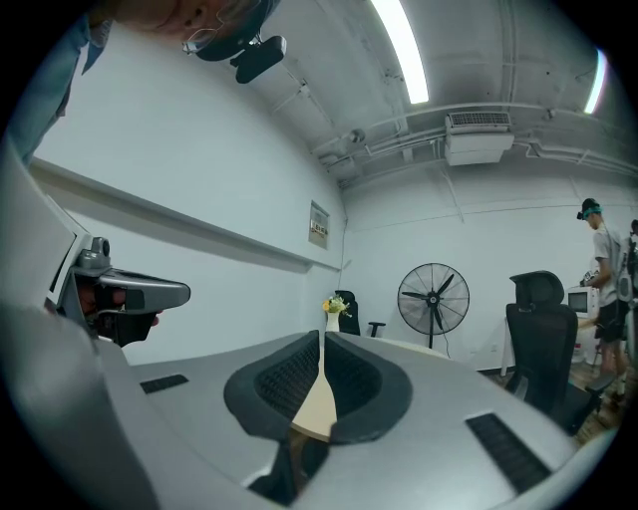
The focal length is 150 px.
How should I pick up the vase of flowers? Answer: Grip it gently around its body and keep it upright so the flowers don't fall out.
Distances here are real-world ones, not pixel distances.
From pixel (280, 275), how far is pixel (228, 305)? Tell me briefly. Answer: Looks like 0.61 m.
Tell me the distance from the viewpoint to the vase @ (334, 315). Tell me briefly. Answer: I'd estimate 0.95 m.
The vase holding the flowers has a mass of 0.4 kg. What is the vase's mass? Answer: 0.4 kg
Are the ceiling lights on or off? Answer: The ceiling lights are on.
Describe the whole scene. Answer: A wide fisheye view shows a white-walled room with exposed pipes and bright strip lights on the ceiling. Black and grey gripper jaws are in the foreground with a pale, flat-ended utensil between them, and a vase of flowers stands beyond. A large black fan, office chairs and a person wearing headgear are in the background, and part of another person's face shows at the top left.
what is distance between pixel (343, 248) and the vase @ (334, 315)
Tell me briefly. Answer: Straight line: 1.70 m.
